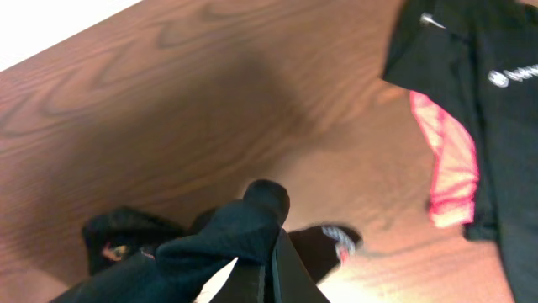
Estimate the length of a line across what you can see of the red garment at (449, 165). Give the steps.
Real size ≈ 17.3 cm
Edges: (439, 107), (459, 223)
Size in pixels = √((459 − 439)² + (223 − 107)²) = 118 px
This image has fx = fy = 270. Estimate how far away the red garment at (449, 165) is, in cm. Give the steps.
Depth = focal length × real size / size in pixels = 270 × 17.3 / 118 = 39.6 cm
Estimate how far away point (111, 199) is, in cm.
45.6
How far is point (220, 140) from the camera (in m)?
0.45
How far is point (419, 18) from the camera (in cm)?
41.9
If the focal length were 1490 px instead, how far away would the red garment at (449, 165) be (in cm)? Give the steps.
Depth = focal length × real size / size in pixels = 1490 × 17.3 / 118 = 218.4 cm
